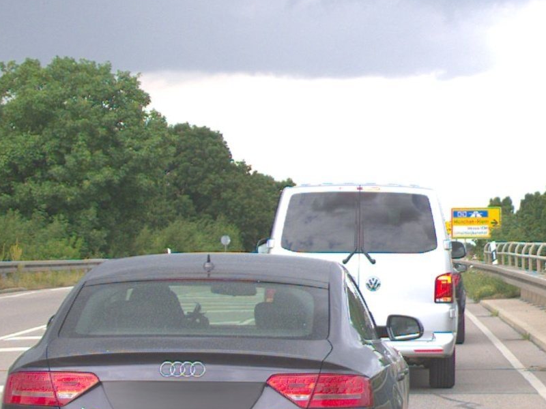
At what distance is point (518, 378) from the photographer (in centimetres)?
2408

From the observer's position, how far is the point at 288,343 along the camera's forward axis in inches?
393

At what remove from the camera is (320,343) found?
10.0m

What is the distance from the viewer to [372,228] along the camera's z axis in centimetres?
2165

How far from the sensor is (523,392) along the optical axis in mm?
21607

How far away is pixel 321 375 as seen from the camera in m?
9.70

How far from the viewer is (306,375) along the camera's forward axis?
9630 mm

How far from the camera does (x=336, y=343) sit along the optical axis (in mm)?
10016
